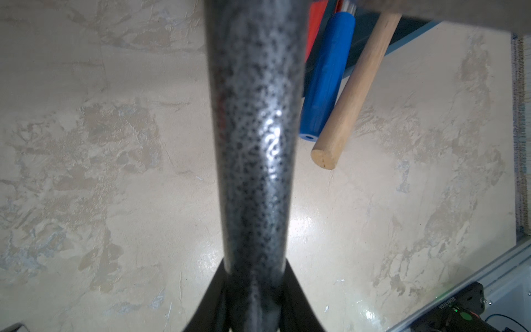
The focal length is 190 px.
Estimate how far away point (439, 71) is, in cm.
32.5
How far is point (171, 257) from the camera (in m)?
0.24
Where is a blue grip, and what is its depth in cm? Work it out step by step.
Pixel: (321, 95)
Edges: (313, 72), (340, 80)
Apparent size = sqrt((340 - 313)^2 + (80 - 72)^2) = 28 px
True size: about 2.5 cm
Distance = focal length * true size / apparent size = 190 * 2.5 / 28 = 17.0 cm
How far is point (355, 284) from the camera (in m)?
0.32
